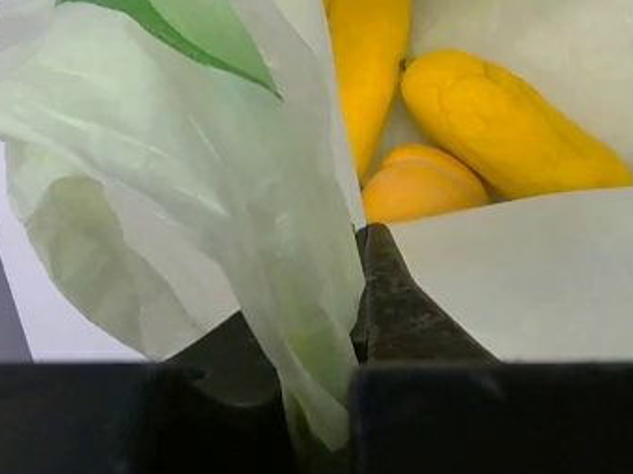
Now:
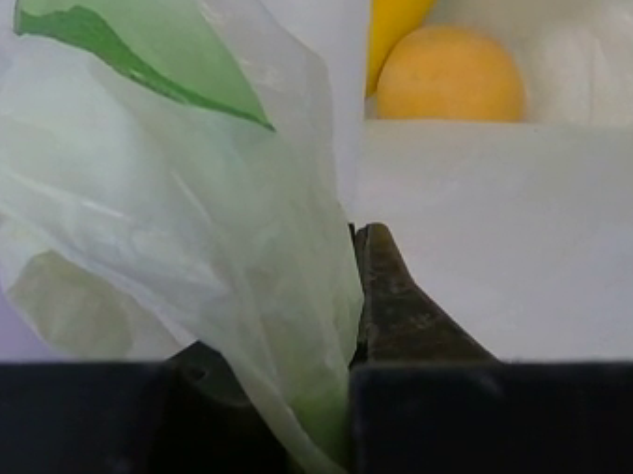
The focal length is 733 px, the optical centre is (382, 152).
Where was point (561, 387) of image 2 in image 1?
on the gripper
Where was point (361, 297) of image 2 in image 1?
on the gripper
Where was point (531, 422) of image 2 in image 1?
on the gripper
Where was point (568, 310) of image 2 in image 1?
hidden
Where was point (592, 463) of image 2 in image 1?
on the gripper
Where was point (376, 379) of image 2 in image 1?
on the gripper
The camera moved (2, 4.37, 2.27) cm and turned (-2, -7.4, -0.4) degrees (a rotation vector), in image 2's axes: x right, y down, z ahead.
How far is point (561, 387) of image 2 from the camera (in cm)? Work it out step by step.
Match in image 1: it moves with the camera, so can't triangulate
Depth by eye ≈ 3.2 cm
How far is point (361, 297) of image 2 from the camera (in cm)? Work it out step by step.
Match in image 1: it moves with the camera, so can't triangulate
Depth by eye ≈ 10.0 cm
